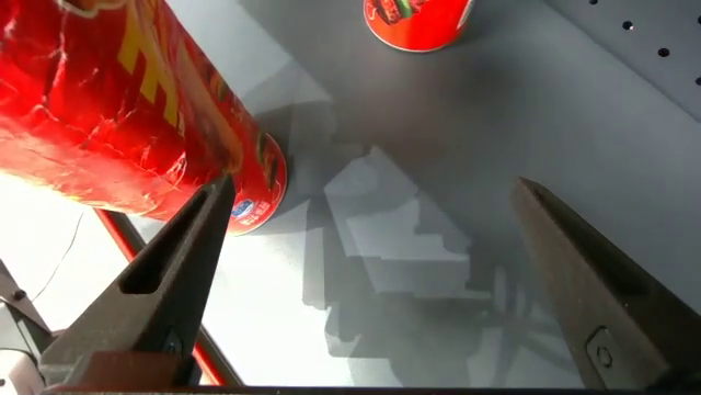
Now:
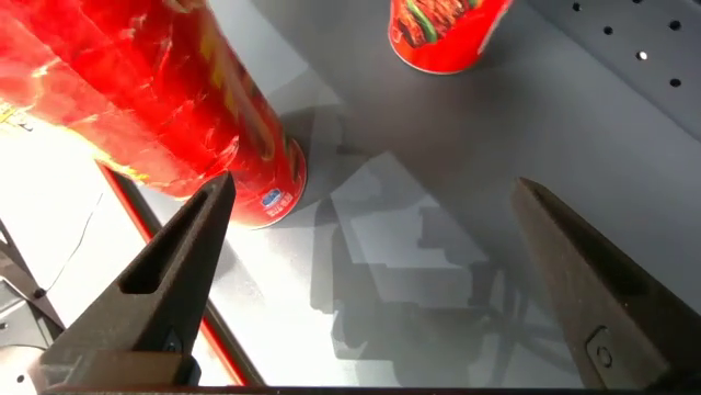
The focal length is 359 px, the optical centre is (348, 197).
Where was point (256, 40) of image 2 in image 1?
[230, 35]
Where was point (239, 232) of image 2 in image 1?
hidden
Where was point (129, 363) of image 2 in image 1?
on the gripper
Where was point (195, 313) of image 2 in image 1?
on the gripper
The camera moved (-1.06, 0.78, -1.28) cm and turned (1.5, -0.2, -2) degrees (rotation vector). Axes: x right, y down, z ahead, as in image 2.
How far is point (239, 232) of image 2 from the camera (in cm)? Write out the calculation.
Same point in image 1: hidden, so can't triangulate
Estimated depth ≈ 23.3 cm
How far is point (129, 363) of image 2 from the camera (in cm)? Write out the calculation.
Same point in image 1: it moves with the camera, so can't triangulate
Estimated depth ≈ 5.9 cm
